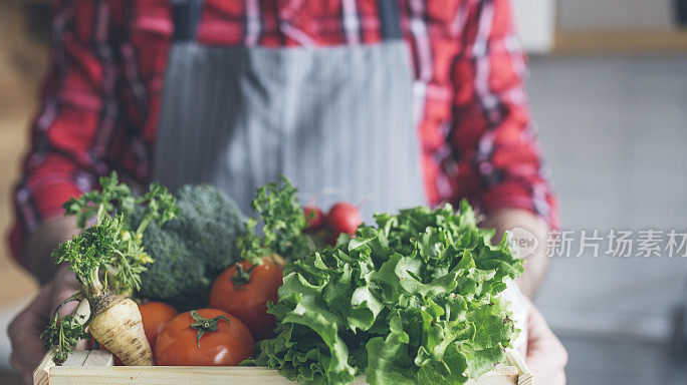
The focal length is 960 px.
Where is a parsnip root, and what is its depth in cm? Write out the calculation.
Position in the image: (123, 333)
Opposite edges: (104, 308), (146, 365)
Size in pixels = √((146 − 104)² + (365 − 308)²) = 71 px
True size ≈ 5.4 cm
Distance from the camera = focal length × true size / size in pixels = 960 × 5.4 / 71 = 73.0 cm
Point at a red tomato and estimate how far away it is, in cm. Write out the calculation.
Position in the image: (211, 341)
Opposite edges: (154, 346), (253, 338)
Size in pixels = √((253 − 154)² + (346 − 338)²) = 99 px
True size ≈ 7.8 cm
Distance from the camera = focal length × true size / size in pixels = 960 × 7.8 / 99 = 75.6 cm
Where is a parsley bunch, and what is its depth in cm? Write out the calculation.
Position in the image: (103, 250)
Opposite edges: (55, 360), (152, 183)
Size in pixels = √((152 − 55)² + (360 − 183)²) = 202 px
True size ≈ 16.1 cm
Distance from the camera = focal length × true size / size in pixels = 960 × 16.1 / 202 = 76.5 cm
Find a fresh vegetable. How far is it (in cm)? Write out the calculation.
Position in the image: (398, 310)
Opposite edges: (261, 346), (520, 272)
Size in pixels = √((520 − 261)² + (346 − 272)²) = 269 px
True size ≈ 20.1 cm
Distance from the camera = focal length × true size / size in pixels = 960 × 20.1 / 269 = 71.7 cm
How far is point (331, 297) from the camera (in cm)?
71.7
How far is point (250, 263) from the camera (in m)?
0.822
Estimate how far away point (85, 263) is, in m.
0.731
